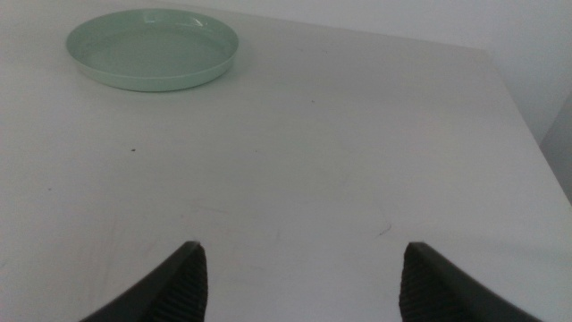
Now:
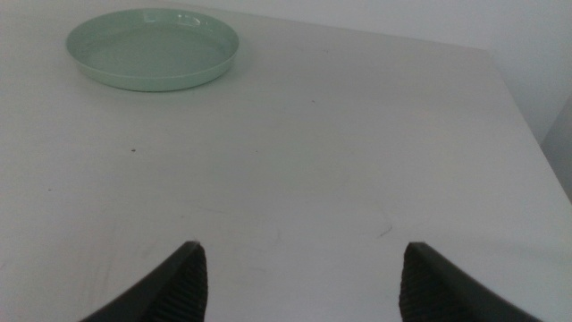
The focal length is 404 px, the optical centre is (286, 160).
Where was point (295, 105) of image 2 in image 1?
[295, 106]
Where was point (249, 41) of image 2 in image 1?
[249, 42]
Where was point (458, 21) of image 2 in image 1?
[457, 22]
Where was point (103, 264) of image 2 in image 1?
[102, 263]
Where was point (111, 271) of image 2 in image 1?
[110, 270]
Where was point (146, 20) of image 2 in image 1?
[145, 20]
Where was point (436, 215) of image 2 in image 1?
[436, 214]
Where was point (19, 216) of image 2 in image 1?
[18, 215]
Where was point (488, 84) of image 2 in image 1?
[487, 85]
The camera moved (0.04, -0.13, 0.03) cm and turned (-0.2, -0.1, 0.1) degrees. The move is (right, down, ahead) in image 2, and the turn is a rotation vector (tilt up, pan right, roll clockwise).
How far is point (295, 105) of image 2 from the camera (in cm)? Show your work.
Same point in image 1: (295, 106)
Lens distortion: small
Corrected for the turn = (295, 106) rotated by (0.2, 0.1, -0.1) degrees = (296, 105)
Parallax in x = 296 - 295 = 1 px, too small to triangulate
Depth ≈ 41.9 cm
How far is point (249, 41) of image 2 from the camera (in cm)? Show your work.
Same point in image 1: (249, 42)
Lens distortion: small
Corrected for the turn = (249, 42) rotated by (0.2, 0.1, -0.1) degrees = (249, 41)
Parallax in x = 249 - 249 = 0 px, too small to triangulate
Depth ≈ 53.3 cm
